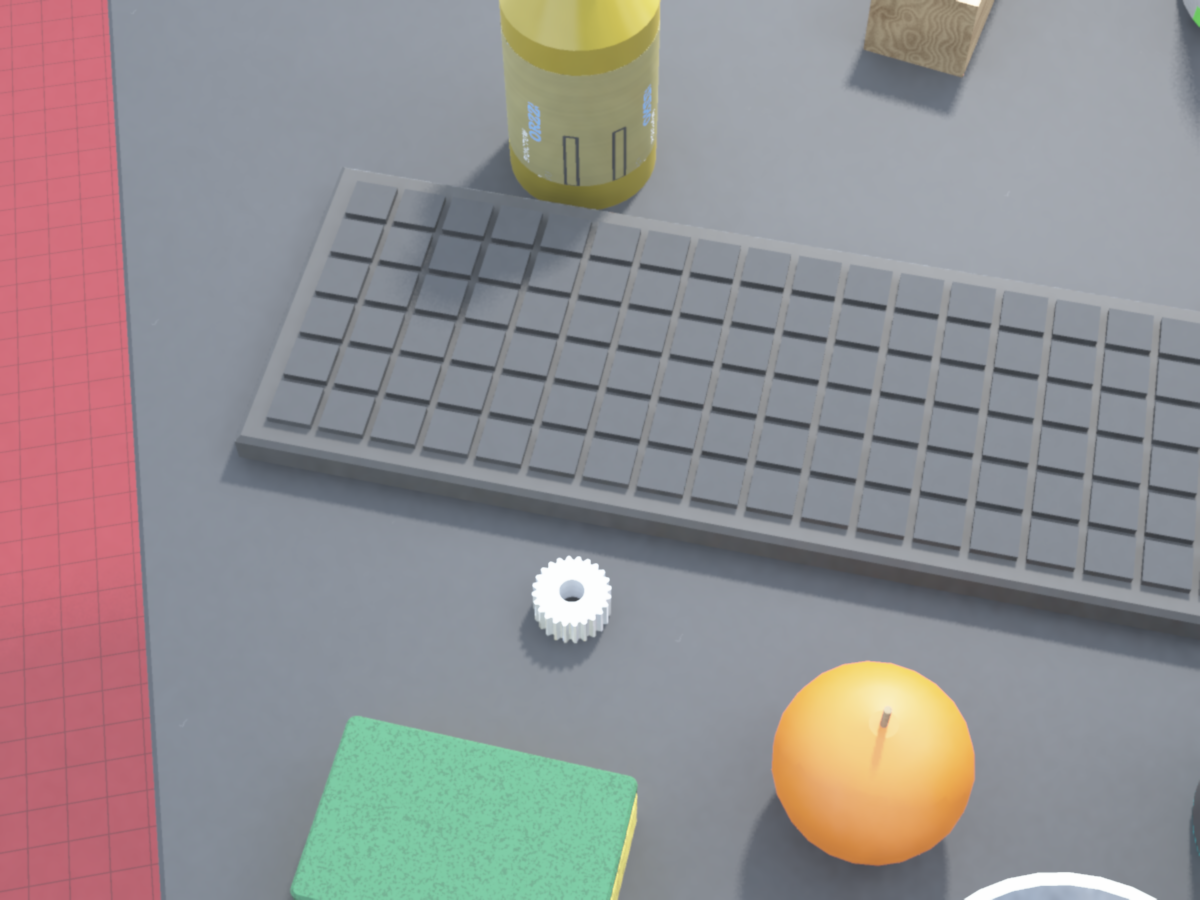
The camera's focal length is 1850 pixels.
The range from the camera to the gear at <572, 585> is 62.3cm.
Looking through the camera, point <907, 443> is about 64.4cm away.
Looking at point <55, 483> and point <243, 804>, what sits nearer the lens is point <243, 804>.
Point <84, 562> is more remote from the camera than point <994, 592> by 109.8cm.
